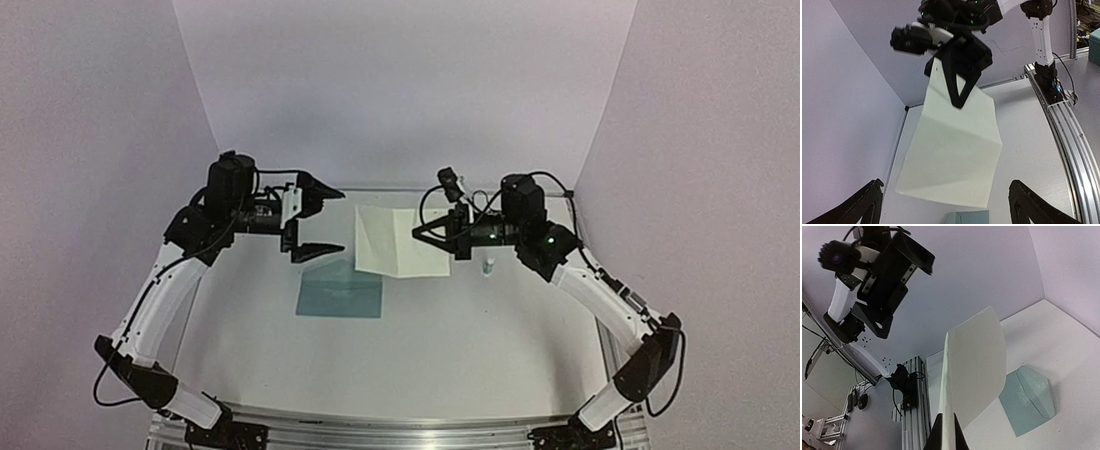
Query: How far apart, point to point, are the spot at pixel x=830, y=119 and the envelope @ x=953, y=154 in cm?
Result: 54.0cm
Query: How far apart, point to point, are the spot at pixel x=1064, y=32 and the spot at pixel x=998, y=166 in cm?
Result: 72.9cm
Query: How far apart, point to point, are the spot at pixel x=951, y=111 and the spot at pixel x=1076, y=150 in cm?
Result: 48.9cm
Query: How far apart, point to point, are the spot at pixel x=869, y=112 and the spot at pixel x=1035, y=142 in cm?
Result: 71.4cm
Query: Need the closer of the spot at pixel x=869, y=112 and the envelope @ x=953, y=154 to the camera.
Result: the envelope @ x=953, y=154
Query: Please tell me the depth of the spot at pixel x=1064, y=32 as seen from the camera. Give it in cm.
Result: 58.9cm
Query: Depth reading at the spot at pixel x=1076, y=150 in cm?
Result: 39.3cm
